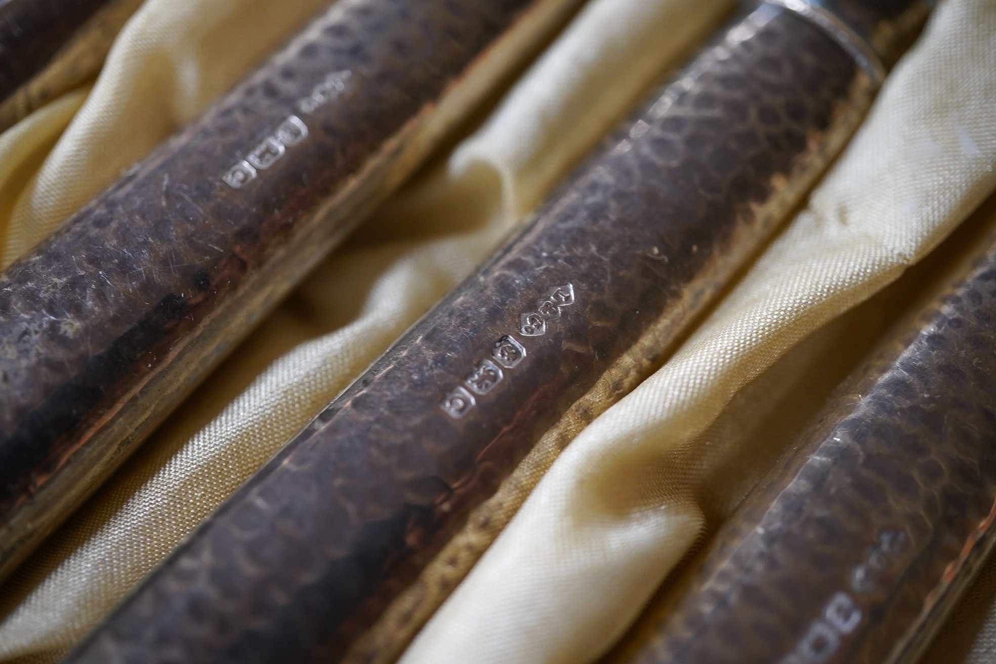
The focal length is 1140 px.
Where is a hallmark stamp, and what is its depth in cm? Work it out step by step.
Pixel: (507, 353)
Opposite edges: (447, 414), (572, 285)
Apparent span = √((572 - 447)² + (414 - 285)²) = 180 px
Actual span ≈ 1.1 cm
Distance = focal length · actual span / apparent span = 1140 · 1.1 / 180 = 7.0 cm
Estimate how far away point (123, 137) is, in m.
0.086
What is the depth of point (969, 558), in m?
0.069
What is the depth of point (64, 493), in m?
0.072
